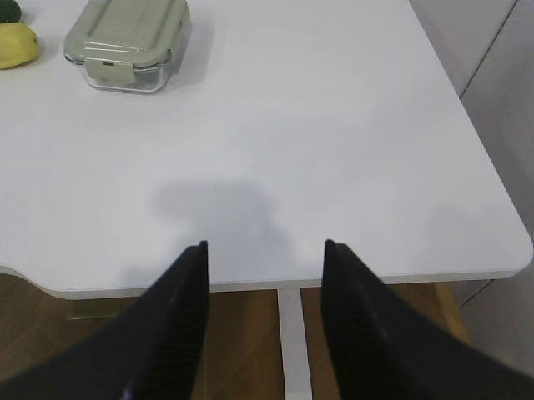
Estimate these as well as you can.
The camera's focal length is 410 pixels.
Depth-wise, along the approach, the lunch box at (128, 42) lies in front of the fingers by thirty-two centimetres.
The end-effector-frame vertical offset from the gripper line to the lunch box comes out to three centimetres up.
